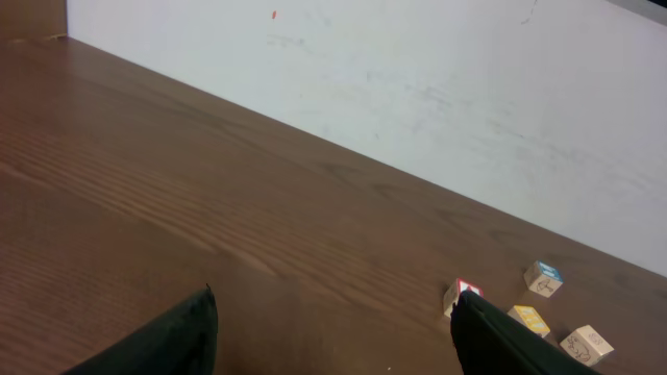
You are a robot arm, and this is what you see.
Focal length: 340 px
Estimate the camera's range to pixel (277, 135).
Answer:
56.2 centimetres.
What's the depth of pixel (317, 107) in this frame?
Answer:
59.0 centimetres.
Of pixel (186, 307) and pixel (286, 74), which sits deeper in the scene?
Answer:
Pixel (286, 74).
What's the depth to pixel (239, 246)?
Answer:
33.2 centimetres.
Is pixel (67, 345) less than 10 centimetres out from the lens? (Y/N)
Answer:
N.
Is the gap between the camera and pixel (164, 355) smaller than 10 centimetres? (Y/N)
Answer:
Y.
